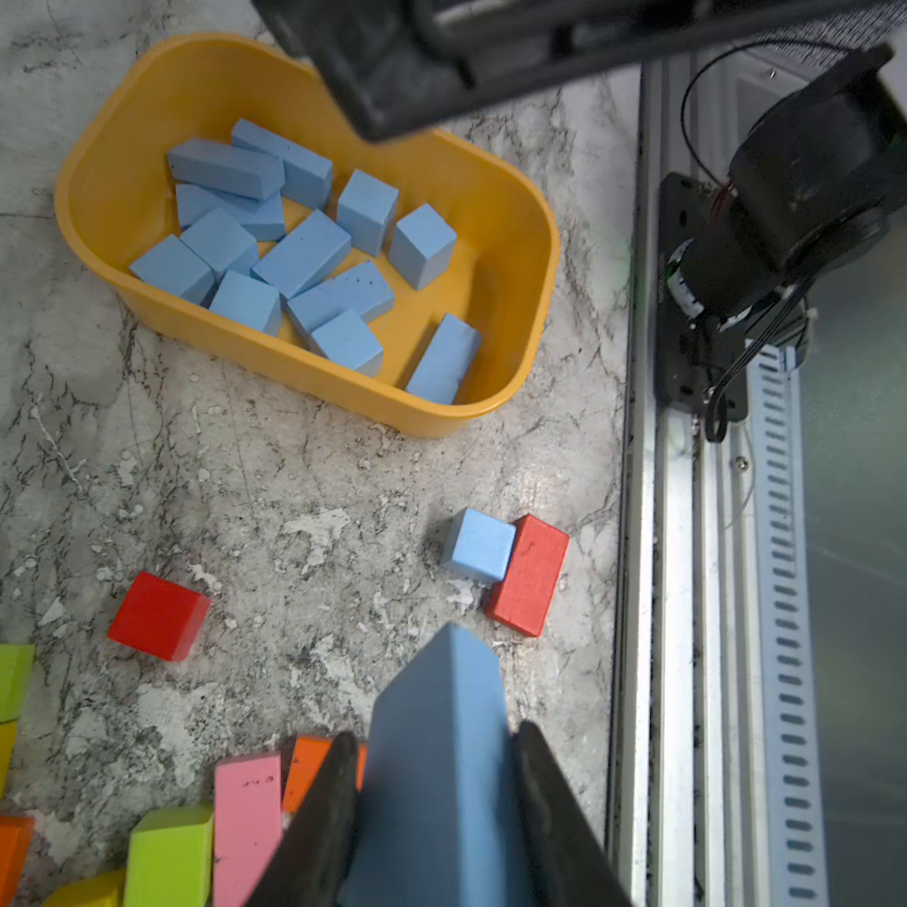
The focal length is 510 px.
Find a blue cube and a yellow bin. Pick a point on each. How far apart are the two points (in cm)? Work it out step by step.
Blue cube: pixel (420, 250), depth ≈ 29.9 cm
Yellow bin: pixel (204, 80), depth ≈ 28.2 cm
Difference across the image ≈ 14.6 cm
Depth difference = 29.9 - 28.2 = 1.7 cm
Distance = √(difference across the image² + depth difference²) = √(14.6² + 1.7²) = 14.7 cm
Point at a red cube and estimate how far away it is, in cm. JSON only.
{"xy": [163, 612], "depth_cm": 22.2}
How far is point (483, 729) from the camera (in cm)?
7.9
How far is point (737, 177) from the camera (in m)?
0.280
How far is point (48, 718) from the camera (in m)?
0.226
